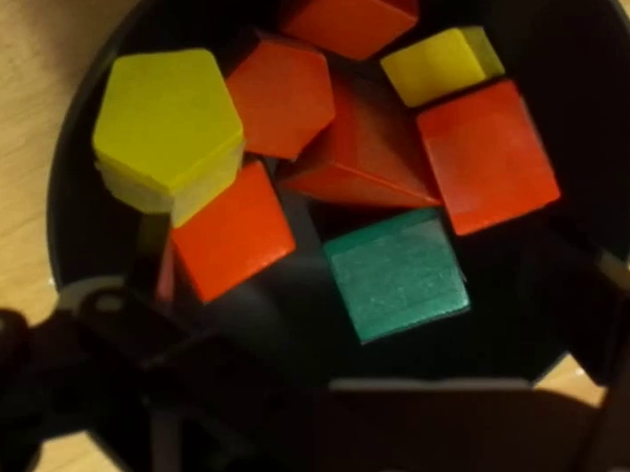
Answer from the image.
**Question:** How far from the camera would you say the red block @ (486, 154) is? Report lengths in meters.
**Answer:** approximately 0.199 m

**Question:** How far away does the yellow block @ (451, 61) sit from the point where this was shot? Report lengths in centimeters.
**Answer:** approximately 20.0 cm

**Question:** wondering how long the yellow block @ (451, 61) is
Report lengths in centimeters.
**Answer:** approximately 3.1 cm

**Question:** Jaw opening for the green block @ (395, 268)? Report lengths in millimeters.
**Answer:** approximately 39 mm

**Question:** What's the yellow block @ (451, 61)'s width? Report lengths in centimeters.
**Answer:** approximately 1.9 cm

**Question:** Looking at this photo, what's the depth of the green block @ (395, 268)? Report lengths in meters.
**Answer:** approximately 0.220 m

